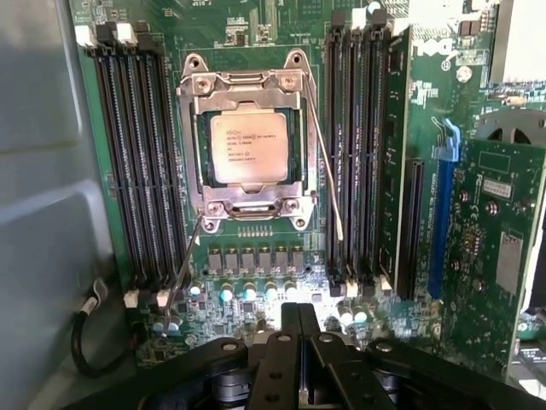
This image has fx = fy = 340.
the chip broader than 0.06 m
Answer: No
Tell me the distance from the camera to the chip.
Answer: 0.190 m
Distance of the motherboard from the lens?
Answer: 0.181 m
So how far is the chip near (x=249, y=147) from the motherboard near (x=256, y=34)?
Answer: 0.060 m
